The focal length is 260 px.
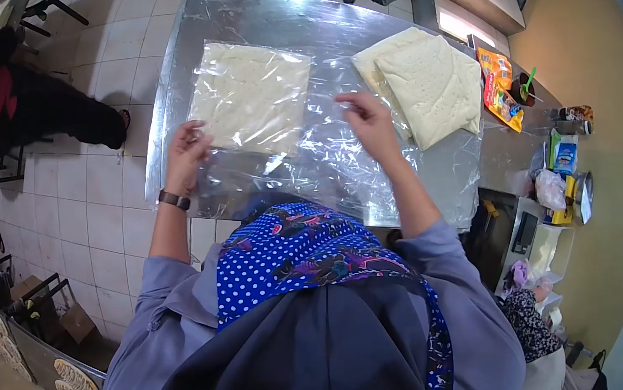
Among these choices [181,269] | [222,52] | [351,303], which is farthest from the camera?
[222,52]

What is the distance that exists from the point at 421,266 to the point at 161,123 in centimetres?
62.5

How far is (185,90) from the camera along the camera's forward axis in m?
0.50

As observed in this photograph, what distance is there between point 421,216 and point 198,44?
1.960ft

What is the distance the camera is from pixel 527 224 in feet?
2.61

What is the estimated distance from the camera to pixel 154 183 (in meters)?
0.54

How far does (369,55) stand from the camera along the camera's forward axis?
572 mm

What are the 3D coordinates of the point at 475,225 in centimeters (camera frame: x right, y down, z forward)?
(97.0, 17.1, 127.8)

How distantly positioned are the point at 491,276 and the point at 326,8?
1.85m

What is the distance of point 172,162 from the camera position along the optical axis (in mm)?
389

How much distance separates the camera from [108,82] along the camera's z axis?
1.09m

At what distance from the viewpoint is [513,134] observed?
782 millimetres

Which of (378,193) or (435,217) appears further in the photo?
(378,193)

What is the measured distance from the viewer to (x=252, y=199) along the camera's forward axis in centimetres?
56.6

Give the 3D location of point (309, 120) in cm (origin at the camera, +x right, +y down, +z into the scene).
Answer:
(-0.4, -16.9, 57.1)

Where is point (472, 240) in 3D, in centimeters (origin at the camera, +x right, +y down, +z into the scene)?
(98.2, 26.8, 132.3)

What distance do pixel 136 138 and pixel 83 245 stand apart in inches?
32.20

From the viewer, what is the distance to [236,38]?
1.702 ft

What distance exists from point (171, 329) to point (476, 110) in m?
0.81

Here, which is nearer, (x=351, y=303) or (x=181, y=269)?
(x=351, y=303)

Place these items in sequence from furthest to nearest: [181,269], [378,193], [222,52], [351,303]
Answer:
[378,193] > [222,52] > [181,269] > [351,303]

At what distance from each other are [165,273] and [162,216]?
0.317 ft

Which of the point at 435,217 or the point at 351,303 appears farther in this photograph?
the point at 435,217
